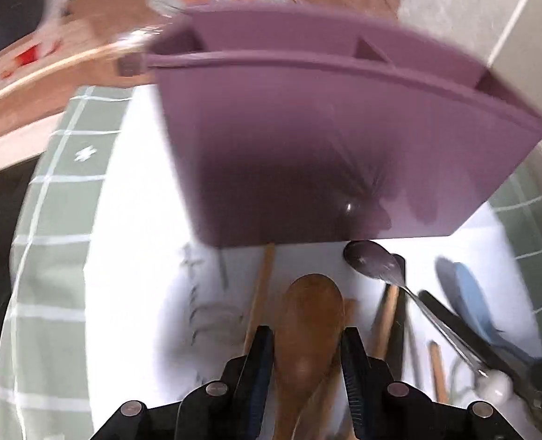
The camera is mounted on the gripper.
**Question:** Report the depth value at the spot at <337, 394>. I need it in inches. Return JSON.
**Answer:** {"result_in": 4.5}

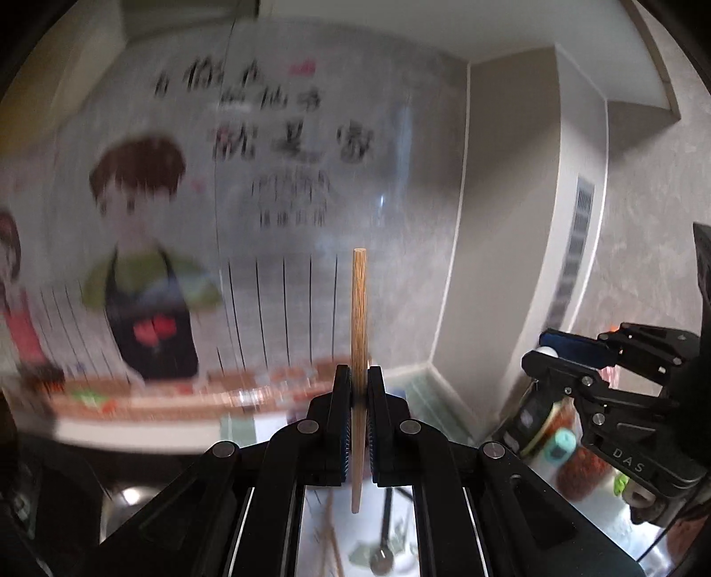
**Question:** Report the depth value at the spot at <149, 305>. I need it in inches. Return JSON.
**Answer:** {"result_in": 13.2}

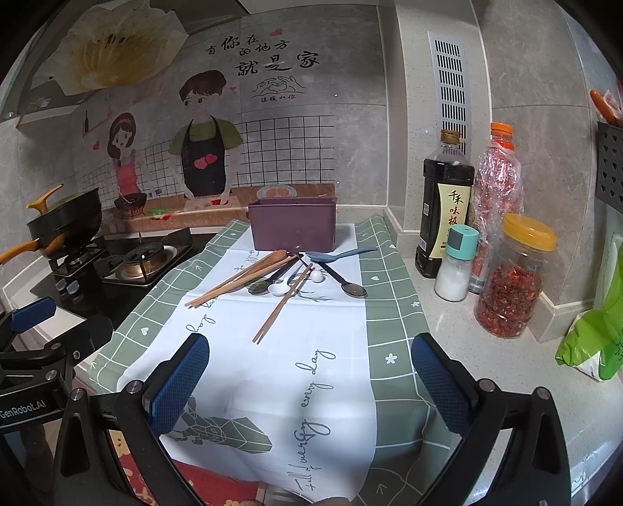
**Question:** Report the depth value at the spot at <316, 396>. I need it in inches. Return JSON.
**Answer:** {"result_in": 8.2}

